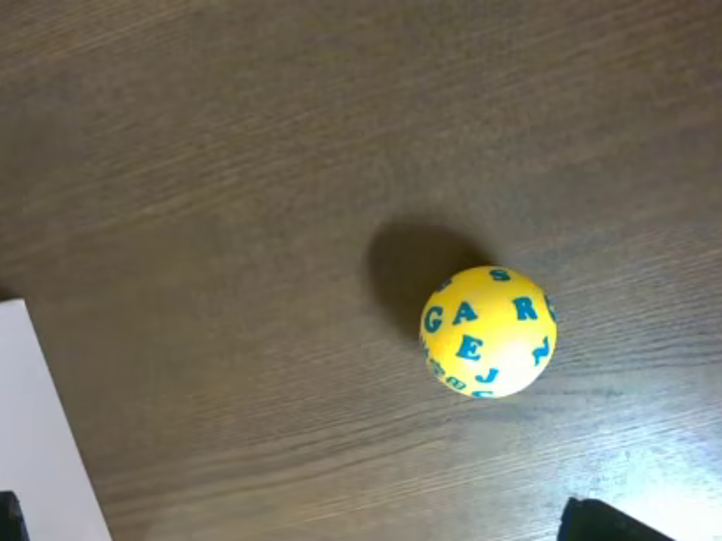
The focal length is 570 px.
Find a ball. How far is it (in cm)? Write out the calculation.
Pixel: (490, 333)
Endpoints: (421, 332), (555, 332)
Size in the image = 555 − 421 = 134 px
Physical size ≈ 6.2 cm
Distance = focal length × physical size / size in the image = 570 × 6.2 / 134 = 26.4 cm
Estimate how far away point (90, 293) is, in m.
0.34
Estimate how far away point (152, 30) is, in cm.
31.3
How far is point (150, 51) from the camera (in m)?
0.32
